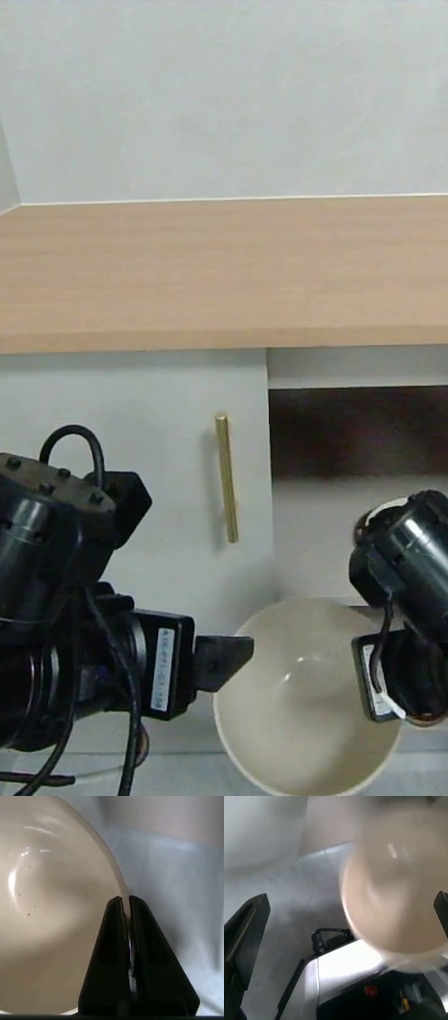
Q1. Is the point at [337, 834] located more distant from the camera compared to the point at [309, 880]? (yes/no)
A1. No.

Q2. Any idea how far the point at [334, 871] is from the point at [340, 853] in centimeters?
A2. 6.4

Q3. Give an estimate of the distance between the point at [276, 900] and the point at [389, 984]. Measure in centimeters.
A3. 41.3

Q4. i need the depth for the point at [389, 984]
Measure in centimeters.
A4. 51.5

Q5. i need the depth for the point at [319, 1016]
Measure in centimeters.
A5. 46.4

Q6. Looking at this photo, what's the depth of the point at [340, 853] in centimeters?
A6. 74.9

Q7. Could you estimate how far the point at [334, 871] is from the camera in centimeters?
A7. 74.2

